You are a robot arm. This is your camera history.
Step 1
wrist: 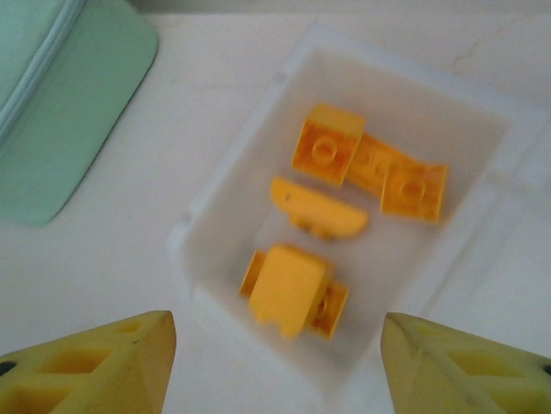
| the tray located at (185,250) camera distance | 7 inches |
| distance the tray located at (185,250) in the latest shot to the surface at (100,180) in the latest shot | 7 inches |
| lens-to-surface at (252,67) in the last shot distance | 11 inches |
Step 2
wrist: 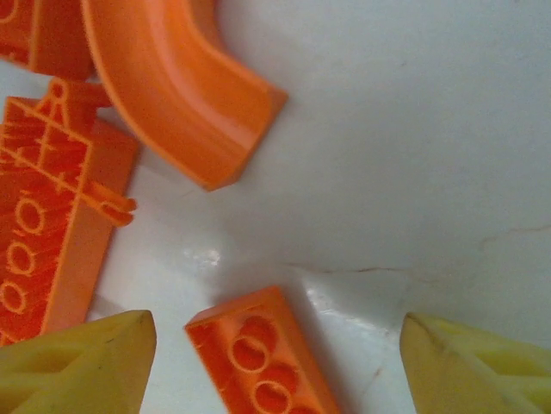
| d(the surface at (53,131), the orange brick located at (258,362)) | 4 inches |
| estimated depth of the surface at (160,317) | 5 inches |
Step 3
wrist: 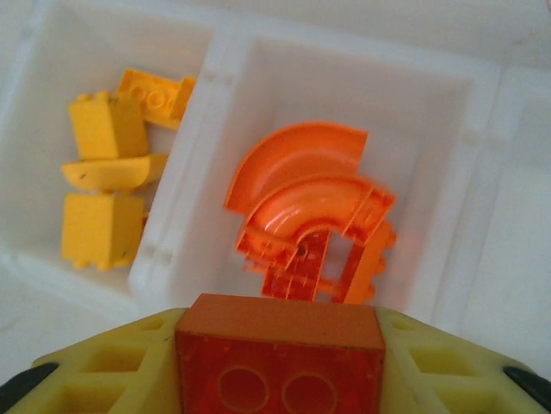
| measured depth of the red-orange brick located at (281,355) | 3 inches |
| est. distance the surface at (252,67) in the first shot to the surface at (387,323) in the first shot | 10 inches |
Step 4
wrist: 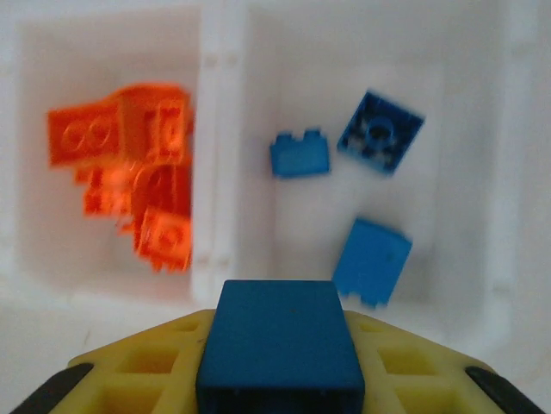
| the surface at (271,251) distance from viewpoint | 8 inches |
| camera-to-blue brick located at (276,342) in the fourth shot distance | 3 inches |
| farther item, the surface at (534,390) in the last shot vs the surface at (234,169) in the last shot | the surface at (534,390) in the last shot |
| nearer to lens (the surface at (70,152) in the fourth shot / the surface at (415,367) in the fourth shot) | the surface at (415,367) in the fourth shot |
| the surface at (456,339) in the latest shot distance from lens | 6 inches |
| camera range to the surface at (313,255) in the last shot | 9 inches |
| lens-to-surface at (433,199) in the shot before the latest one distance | 6 inches |
